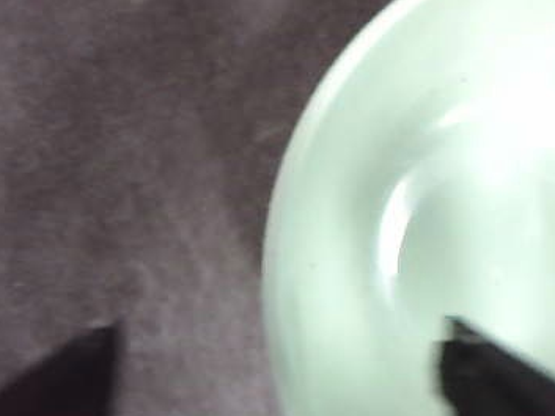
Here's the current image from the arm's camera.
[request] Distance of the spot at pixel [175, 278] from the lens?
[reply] I'd say 18.8 cm.
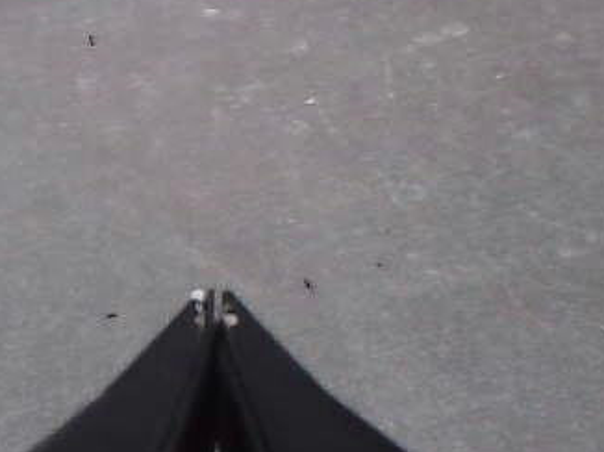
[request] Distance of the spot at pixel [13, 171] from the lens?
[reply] I'd say 39.2 cm.
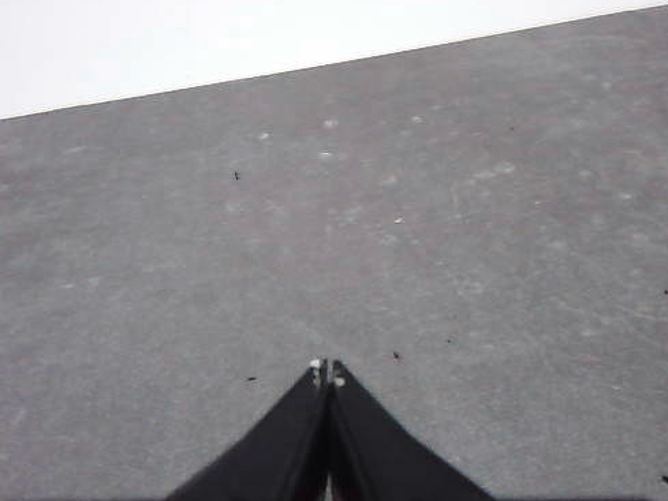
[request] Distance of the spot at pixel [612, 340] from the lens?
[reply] I'd say 30.4 cm.
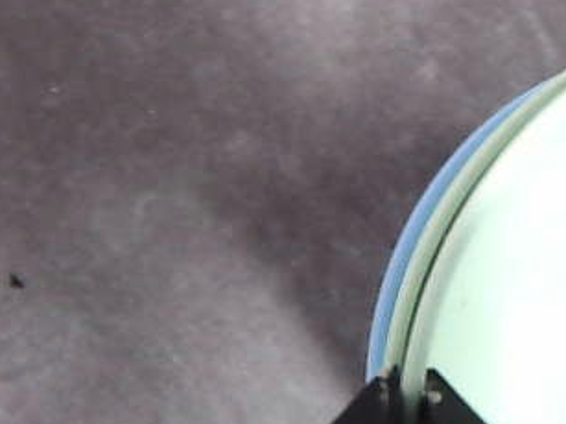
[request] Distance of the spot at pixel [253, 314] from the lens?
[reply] I'd say 22.0 cm.
